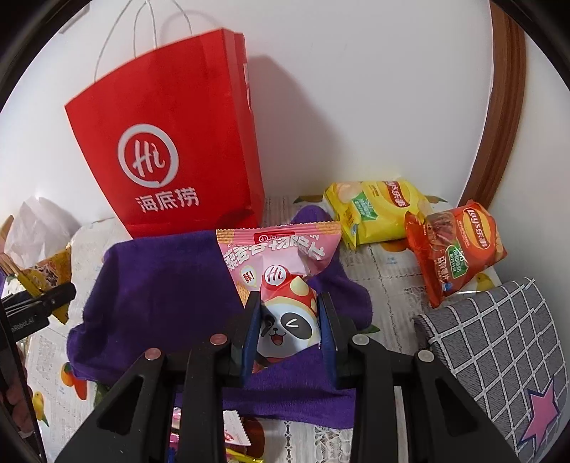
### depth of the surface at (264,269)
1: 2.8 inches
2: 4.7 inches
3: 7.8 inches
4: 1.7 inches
2

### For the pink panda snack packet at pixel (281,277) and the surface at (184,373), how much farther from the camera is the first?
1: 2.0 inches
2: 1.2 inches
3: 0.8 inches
1

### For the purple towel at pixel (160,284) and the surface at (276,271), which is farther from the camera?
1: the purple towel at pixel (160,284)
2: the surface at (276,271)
1

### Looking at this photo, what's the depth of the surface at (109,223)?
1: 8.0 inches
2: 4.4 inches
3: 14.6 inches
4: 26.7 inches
3

